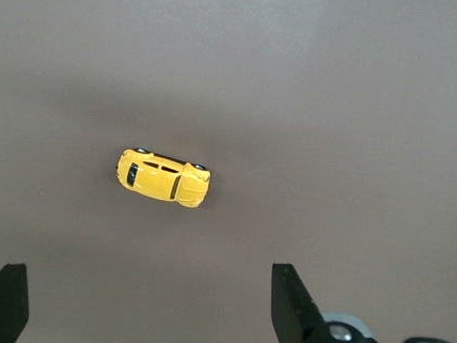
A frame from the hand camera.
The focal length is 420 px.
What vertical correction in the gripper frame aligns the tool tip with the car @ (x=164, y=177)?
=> Down by 3.2 cm
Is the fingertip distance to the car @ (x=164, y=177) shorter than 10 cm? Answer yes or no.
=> No
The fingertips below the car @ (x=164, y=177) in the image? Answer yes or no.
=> Yes
